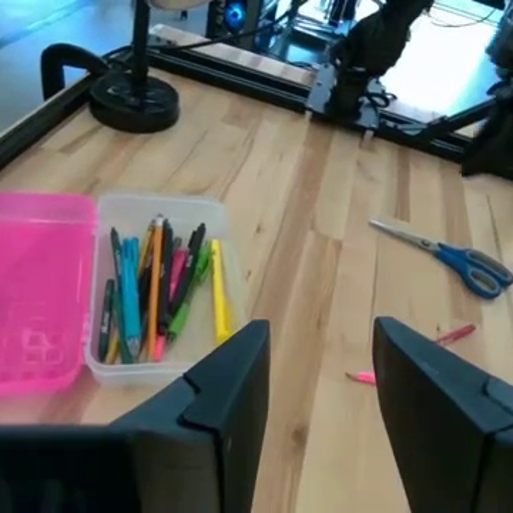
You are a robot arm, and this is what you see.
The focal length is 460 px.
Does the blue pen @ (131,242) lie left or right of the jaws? left
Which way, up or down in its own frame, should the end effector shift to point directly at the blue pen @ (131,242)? down
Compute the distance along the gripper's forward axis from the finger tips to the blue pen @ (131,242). 34.4 cm
